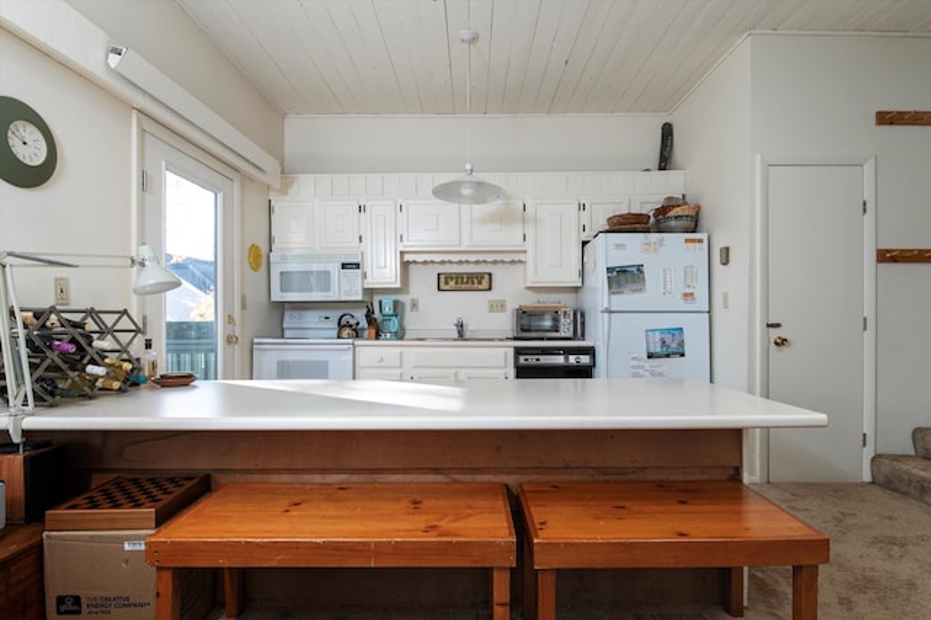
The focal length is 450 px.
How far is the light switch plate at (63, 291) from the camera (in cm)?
180.0
